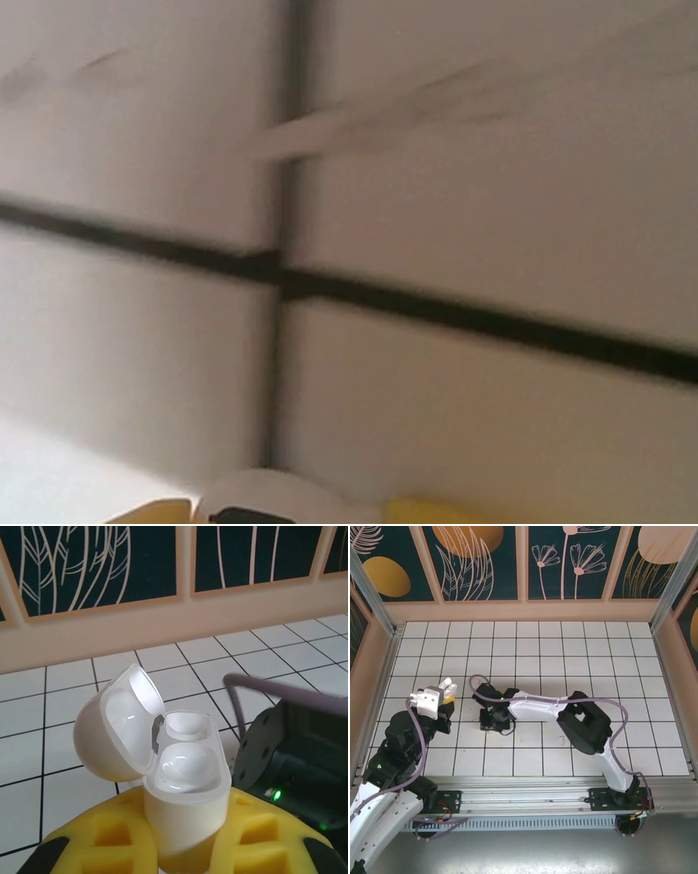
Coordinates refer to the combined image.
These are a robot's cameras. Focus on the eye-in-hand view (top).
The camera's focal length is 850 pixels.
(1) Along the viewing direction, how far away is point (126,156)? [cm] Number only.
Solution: 8.8
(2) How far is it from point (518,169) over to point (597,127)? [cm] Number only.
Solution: 0.8
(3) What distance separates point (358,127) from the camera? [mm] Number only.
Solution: 80
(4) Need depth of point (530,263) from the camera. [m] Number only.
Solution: 0.079
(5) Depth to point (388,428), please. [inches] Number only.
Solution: 3.6
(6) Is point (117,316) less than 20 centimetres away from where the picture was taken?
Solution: Yes
